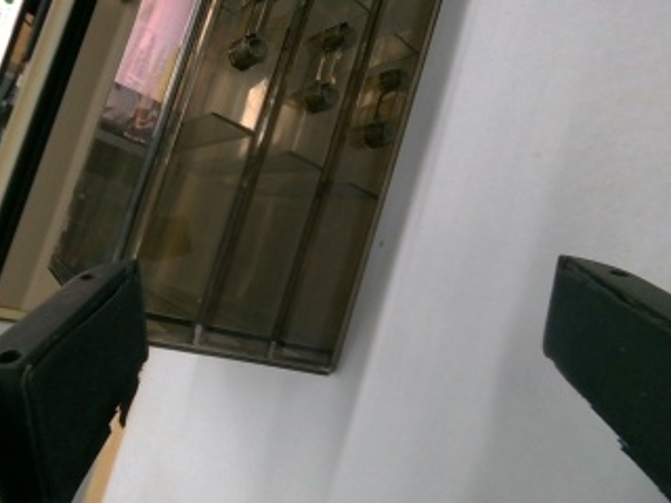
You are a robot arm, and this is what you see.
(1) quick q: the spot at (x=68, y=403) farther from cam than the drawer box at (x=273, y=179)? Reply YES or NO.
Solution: NO
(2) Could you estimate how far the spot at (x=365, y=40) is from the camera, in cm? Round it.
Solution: 19 cm
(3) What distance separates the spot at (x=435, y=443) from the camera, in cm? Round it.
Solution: 16 cm
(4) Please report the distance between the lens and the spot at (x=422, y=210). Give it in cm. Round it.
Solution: 19 cm
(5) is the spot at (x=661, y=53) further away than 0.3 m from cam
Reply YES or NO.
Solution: NO
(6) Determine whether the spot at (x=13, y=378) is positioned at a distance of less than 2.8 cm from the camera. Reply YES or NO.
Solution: NO
